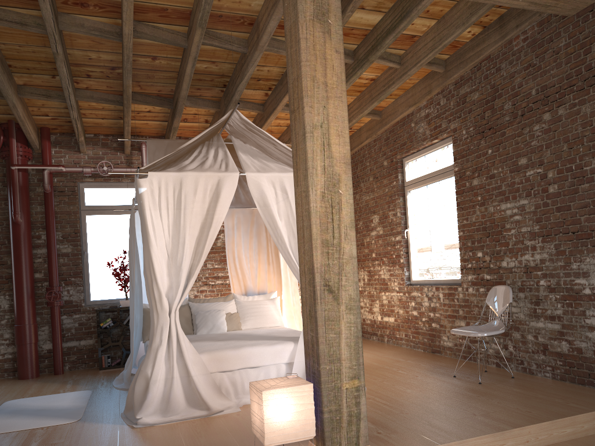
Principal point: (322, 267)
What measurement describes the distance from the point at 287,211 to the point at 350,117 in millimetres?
2884

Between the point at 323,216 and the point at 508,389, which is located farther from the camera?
the point at 508,389

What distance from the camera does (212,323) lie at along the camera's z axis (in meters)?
6.20

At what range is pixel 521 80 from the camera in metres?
4.96

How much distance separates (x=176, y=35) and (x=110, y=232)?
11.9 feet

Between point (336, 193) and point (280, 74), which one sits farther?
point (280, 74)

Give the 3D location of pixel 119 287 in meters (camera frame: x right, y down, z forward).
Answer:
(-3.01, 0.30, 7.57)

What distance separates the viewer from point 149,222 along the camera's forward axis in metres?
4.30

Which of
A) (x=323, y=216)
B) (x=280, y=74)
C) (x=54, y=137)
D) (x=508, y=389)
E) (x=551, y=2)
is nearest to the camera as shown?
(x=323, y=216)

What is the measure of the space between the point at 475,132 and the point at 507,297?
1.89m

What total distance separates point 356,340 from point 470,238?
3.16 metres

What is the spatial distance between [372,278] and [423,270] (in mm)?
1355

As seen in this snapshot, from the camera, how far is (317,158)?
307 cm

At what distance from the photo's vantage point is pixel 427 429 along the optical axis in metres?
3.58

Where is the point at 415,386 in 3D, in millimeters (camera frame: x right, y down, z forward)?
(885, 1139, 4894)

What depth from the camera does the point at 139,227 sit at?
6.41 meters

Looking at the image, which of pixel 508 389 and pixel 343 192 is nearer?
pixel 343 192

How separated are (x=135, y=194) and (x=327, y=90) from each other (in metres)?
2.99

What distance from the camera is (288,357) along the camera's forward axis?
16.0 feet

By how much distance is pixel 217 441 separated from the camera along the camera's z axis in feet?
11.9

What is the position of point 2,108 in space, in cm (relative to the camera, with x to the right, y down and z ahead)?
(-394, -195, 627)

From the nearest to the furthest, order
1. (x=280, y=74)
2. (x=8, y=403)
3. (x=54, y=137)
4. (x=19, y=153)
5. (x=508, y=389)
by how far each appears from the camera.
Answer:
(x=508, y=389) < (x=8, y=403) < (x=280, y=74) < (x=19, y=153) < (x=54, y=137)

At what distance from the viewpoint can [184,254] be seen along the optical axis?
440cm
